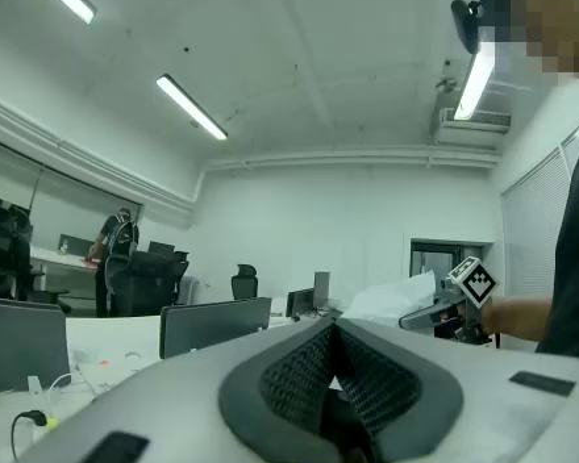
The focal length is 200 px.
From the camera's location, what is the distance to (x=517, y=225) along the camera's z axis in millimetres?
1366

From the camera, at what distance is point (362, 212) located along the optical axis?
2.686 m

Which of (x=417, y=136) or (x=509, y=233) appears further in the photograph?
(x=417, y=136)

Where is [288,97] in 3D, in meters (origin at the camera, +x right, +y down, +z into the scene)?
(-0.076, -1.864, 2.493)

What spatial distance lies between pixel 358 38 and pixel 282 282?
3270 millimetres

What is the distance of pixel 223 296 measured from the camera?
11.244ft

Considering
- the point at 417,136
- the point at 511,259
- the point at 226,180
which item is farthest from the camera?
the point at 226,180

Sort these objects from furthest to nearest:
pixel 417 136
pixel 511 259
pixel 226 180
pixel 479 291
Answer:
1. pixel 226 180
2. pixel 417 136
3. pixel 511 259
4. pixel 479 291

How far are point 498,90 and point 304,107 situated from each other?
2551 mm

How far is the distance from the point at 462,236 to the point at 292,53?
3.140m

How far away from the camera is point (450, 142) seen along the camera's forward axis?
79.61 inches

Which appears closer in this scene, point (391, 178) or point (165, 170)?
point (391, 178)

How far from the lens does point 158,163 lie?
3217 mm

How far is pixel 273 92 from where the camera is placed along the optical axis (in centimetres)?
244.4

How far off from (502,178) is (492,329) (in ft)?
9.443

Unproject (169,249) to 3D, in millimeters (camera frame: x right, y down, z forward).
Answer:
(-2202, 329, 3516)

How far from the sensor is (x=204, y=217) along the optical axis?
3.997 metres

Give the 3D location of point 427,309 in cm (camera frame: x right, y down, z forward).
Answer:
(24.9, 15.2, 30.2)

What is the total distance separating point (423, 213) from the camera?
230.8cm

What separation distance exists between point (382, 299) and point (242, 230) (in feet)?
10.761

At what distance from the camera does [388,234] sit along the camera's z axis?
2460mm

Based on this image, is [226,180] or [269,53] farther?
[226,180]

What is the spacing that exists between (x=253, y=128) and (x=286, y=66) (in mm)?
1330
